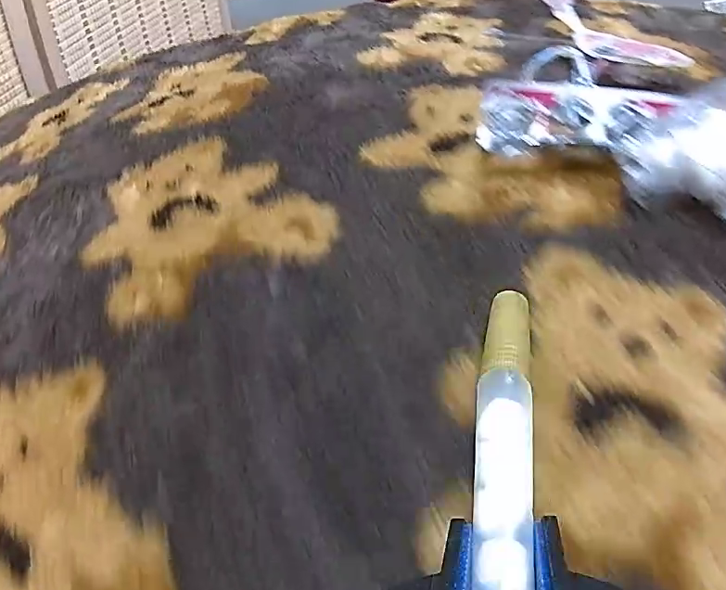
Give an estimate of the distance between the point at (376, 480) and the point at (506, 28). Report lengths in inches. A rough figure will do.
14 in
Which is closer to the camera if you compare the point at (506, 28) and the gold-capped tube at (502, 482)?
the gold-capped tube at (502, 482)
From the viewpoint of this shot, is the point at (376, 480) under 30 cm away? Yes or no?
yes
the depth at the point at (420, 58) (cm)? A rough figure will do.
34 cm
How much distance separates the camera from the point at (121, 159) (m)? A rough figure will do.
0.30 m
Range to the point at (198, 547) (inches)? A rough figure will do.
5 in
